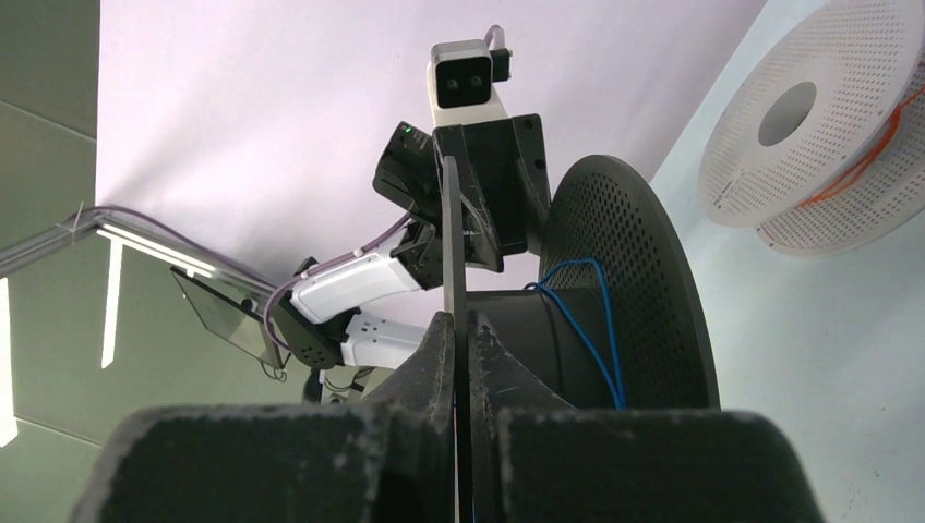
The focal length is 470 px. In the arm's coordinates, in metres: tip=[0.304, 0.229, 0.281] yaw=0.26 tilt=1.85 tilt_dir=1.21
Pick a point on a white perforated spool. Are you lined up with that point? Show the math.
White perforated spool: at (849, 49)
Where the gripper would land if lowered vertically: right of the picture
Offset right in the picture ≈ 0.238 m (measured parallel to the ground, though from here the point appears left of the landing spot)
Offset up in the picture ≈ 0.219 m
Picture right, in the arm's axes = (cos(yaw), sin(yaw)) = (cos(0.26), sin(0.26)) = (0.966, 0.257)
Picture up, in the arm's axes = (-sin(yaw), cos(yaw)) = (-0.257, 0.966)
Move = offset right × picture right + offset up × picture up = 0.238 × (0.966, 0.257) + 0.219 × (-0.257, 0.966) = (0.174, 0.273) m
Target = tip + move = (0.304, 0.229) + (0.174, 0.273) = (0.478, 0.502) m
Distance to move = √(0.174² + 0.273²) = 0.324 m
Lined up (within 0.02 m)? 0.324 ≥ 0.02, so no
